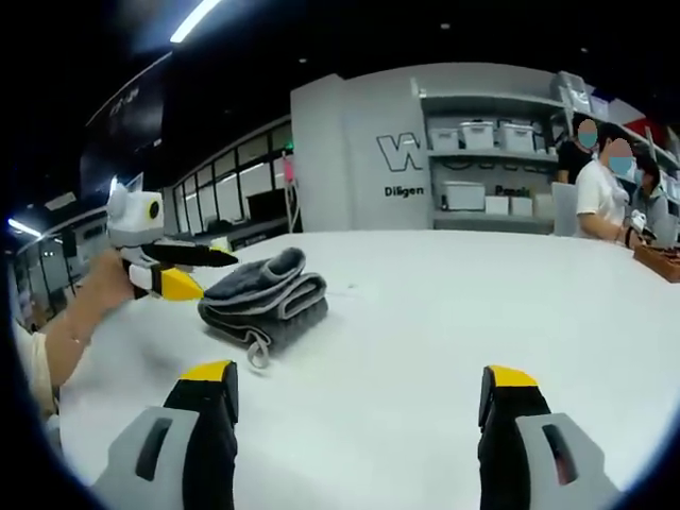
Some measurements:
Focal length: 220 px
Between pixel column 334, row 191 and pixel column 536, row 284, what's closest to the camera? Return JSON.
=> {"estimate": "pixel column 536, row 284"}
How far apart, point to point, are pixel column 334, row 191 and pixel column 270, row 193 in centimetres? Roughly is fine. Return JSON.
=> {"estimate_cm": 155}
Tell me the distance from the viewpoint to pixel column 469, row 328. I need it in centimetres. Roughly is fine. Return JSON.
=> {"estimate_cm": 25}
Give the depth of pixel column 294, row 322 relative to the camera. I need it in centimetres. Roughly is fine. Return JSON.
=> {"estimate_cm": 27}
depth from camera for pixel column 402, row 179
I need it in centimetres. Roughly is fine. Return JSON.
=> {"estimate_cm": 242}
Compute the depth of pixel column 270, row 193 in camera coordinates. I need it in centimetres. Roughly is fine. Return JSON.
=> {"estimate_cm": 354}
